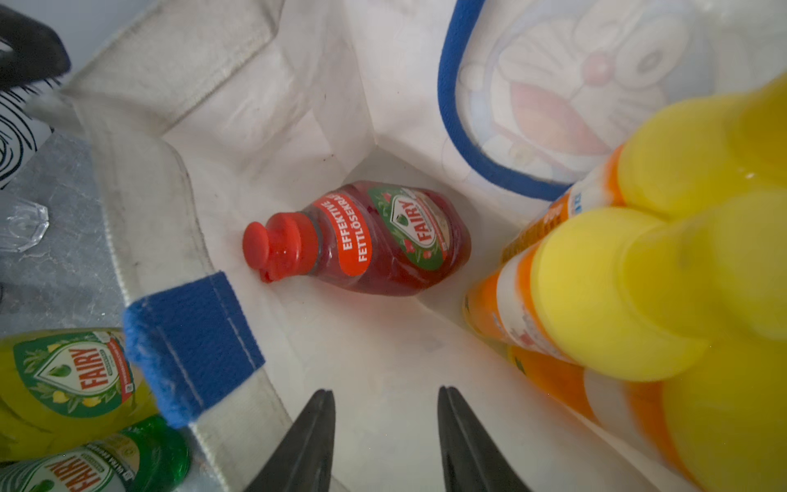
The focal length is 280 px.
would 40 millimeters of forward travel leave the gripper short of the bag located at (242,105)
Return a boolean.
true
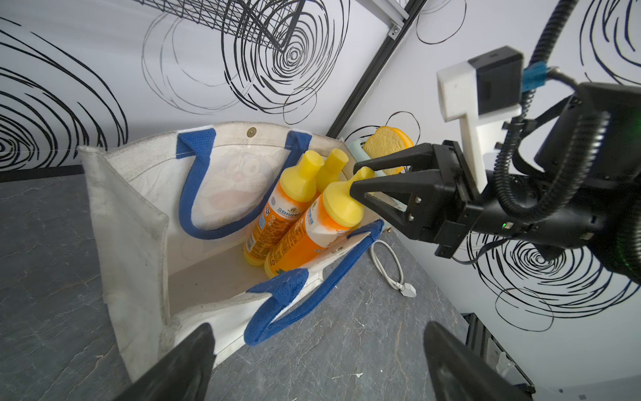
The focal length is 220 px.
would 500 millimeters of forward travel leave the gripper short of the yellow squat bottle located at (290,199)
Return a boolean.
false
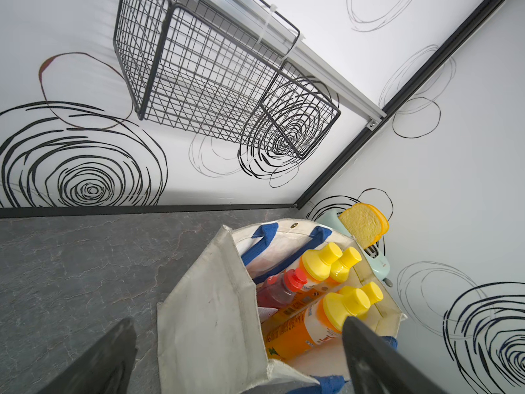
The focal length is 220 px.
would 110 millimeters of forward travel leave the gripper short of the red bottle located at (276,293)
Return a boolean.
true
